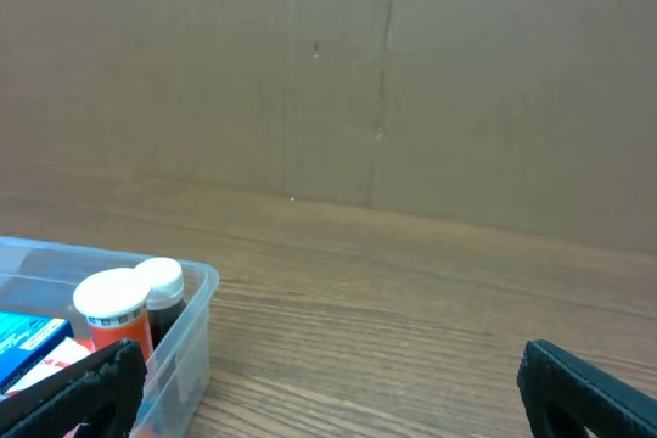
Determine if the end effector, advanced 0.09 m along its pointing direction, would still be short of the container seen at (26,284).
yep
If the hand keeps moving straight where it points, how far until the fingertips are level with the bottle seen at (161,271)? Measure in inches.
5.7 in
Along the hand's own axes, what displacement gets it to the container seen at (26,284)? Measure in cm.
left 25.3 cm, down 11.6 cm and forward 20.2 cm
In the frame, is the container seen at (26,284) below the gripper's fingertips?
nope
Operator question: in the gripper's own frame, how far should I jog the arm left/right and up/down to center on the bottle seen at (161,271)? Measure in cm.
left 10.7 cm and down 6.6 cm
